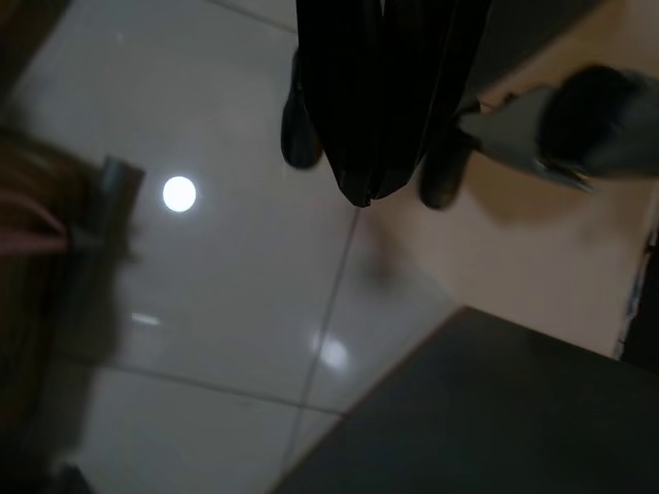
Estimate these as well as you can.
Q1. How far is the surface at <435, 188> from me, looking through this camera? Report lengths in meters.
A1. I'd estimate 0.647 meters.

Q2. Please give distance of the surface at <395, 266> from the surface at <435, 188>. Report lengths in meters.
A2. Roughly 0.139 meters.

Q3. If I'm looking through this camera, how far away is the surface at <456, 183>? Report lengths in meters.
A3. Somewhere near 0.648 meters.

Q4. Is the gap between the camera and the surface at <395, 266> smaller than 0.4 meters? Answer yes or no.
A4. No

